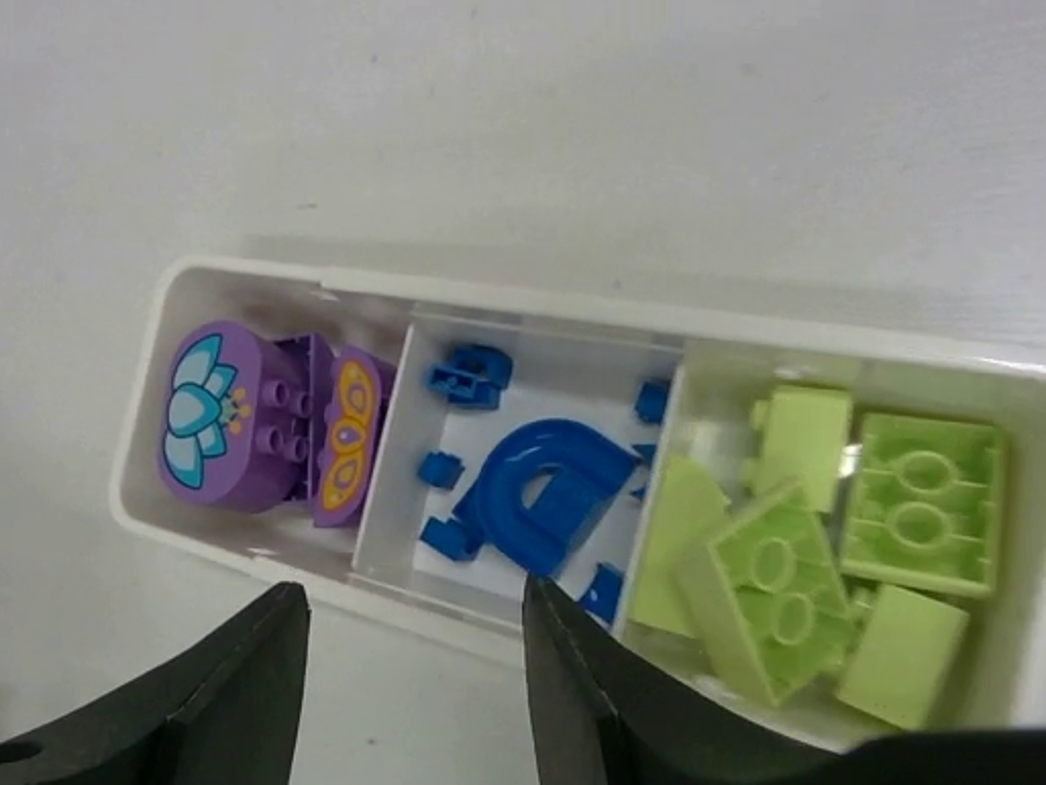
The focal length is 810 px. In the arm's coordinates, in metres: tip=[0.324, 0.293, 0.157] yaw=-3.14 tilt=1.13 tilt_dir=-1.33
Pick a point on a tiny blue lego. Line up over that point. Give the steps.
Tiny blue lego: pixel (649, 394)
Going straight down, the gripper lands at: (607, 619)
Gap right in the image ≈ 0.021 m
Gap up in the image ≈ 0.068 m
Image right, in the arm's axes = (cos(yaw), sin(yaw)) = (cos(-3.14), sin(-3.14)) = (-1.000, -0.002)
Image up, in the arm's axes = (-sin(yaw), cos(yaw)) = (0.002, -1.000)
Move = gap right × image right + gap up × image up = 0.021 × (-1.000, -0.002) + 0.068 × (0.002, -1.000) = (-0.021, -0.068) m
Target = tip + move = (0.324, 0.293) + (-0.021, -0.068) = (0.303, 0.225) m
Length of the move = √((-0.021)² + (-0.068)²) = 0.071 m
Lined up before moving (within 0.02 m)? 0.071 ≥ 0.02, so no
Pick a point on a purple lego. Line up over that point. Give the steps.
Purple lego: pixel (363, 380)
Going straight down, the gripper lands at: (607, 619)
Gap right in the image ≈ -0.066 m
Gap up in the image ≈ 0.078 m
Image right, in the arm's axes = (cos(yaw), sin(yaw)) = (cos(-3.14), sin(-3.14)) = (-1.000, -0.002)
Image up, in the arm's axes = (-sin(yaw), cos(yaw)) = (0.002, -1.000)
Move = gap right × image right + gap up × image up = -0.066 × (-1.000, -0.002) + 0.078 × (0.002, -1.000) = (0.066, -0.078) m
Target = tip + move = (0.324, 0.293) + (0.066, -0.078) = (0.390, 0.215) m
Length of the move = √(0.066² + (-0.078)²) = 0.102 m
Lined up before moving (within 0.02 m)? 0.102 ≥ 0.02, so no
